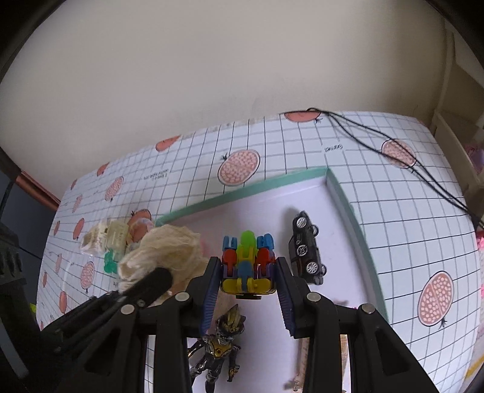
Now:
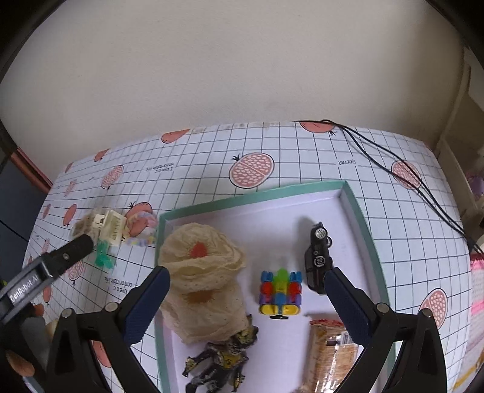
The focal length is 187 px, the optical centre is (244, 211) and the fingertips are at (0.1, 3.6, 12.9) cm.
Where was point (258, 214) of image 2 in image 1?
[245, 209]
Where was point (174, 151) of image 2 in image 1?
[168, 158]
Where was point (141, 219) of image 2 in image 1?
[141, 226]
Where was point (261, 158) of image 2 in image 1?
[247, 155]
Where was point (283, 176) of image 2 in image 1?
[268, 169]
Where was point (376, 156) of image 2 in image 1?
[364, 138]
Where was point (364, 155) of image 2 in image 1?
[352, 139]
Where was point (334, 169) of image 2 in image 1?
[320, 157]
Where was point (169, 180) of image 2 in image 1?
[164, 186]
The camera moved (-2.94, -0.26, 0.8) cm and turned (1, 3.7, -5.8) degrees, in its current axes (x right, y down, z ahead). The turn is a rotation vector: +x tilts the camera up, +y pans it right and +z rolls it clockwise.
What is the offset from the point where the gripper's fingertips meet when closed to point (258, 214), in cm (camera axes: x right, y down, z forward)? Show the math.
In image 1: (245, 209)
Lens distortion: small
Without the rotation = (245, 209) rotated by (-1, -3.7, 5.8) degrees = (233, 212)
Shift in x = 233 - 258 = -25 px
Pixels from centre = 233 - 244 = -11 px
Depth = (focal length × move right - pixels from centre × move ahead) / shift = (187 × (-2.94) - (-11) × 0.8) / (-25) = (-549.78 - (-8.8)) / (-25) = -540.98 / (-25) = 21.6 cm
Right of the camera = (x - centre x) × depth / focal length = (258 - 244) × 21.6 / 187 = 1.6 cm
Down from the camera = (y - centre y) × depth / focal length = (214 - 211) × 21.6 / 187 = 0.3 cm
From the fingertips = (right, down, depth) - fingertips = (1.6, 0.3, 21.6) - (0.1, 3.6, 12.9) = (1.5, -3.3, 8.7) cm
Between the fingers? no
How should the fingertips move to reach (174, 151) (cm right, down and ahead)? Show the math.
In image 1: (168, 158)
Lens distortion: too large to triangulate
Estimated depth ≈ 31.0 cm
Right of the camera ≈ -12.7 cm
Down from the camera ≈ -11.0 cm
From the fingertips = (right, down, depth) - fingertips = (-12.7, -11.0, 31.0) - (0.1, 3.6, 12.9) = (-12.8, -14.6, 18.1) cm
Between the fingers? no
